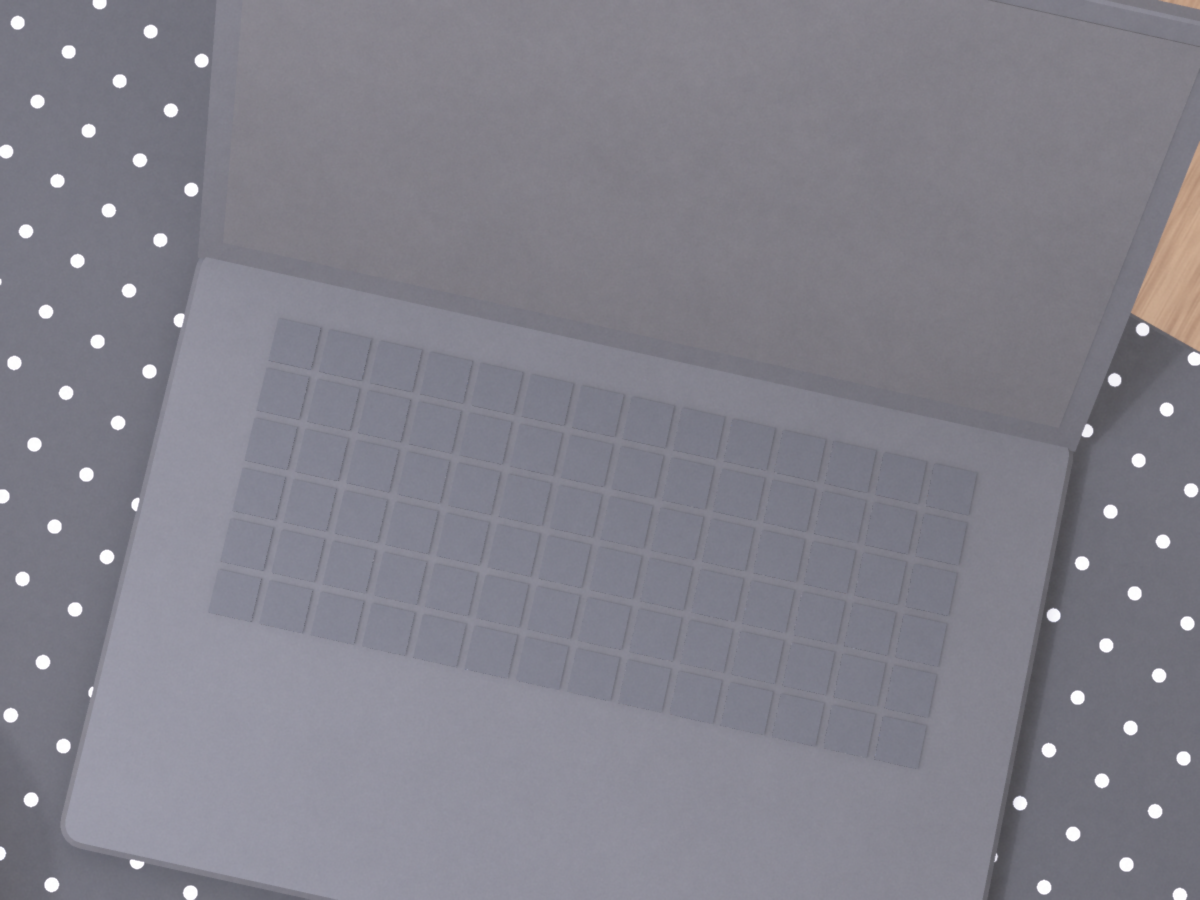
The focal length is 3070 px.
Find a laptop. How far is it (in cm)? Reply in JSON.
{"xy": [624, 441], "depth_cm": 112.7}
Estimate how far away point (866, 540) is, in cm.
112.4
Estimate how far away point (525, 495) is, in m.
1.121
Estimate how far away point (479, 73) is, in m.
1.045
